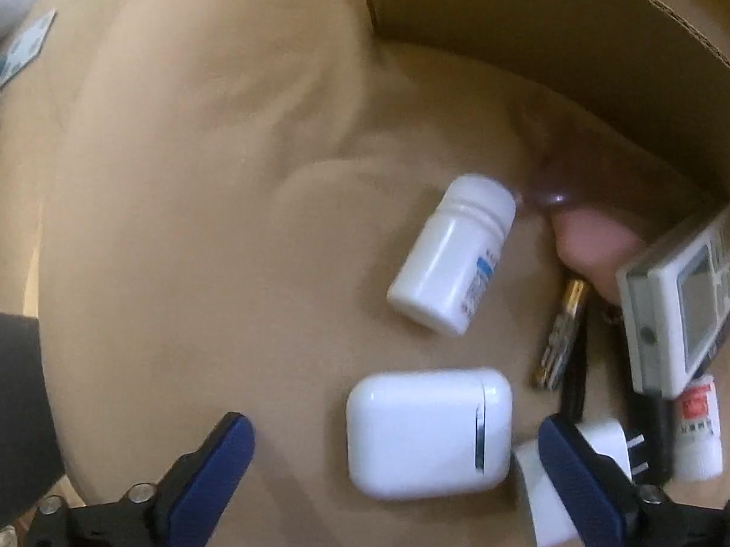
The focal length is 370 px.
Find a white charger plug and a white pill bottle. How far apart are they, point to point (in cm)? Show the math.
White charger plug: at (544, 504), depth ≈ 10.7 cm
White pill bottle: at (451, 254), depth ≈ 10.7 cm
Offset in the image plane ≈ 9.0 cm
Depth offset = 10.7 - 10.7 = 0.0 cm
Total distance = √(offset in the image plane² + depth offset²) = √(9.0² + 0.0²) = 9.0 cm
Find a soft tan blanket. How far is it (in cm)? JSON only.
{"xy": [232, 215], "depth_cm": 11.9}
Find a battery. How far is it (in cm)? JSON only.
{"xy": [559, 334], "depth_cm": 12.9}
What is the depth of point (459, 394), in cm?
11.1
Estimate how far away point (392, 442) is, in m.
0.11
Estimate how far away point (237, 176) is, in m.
0.12
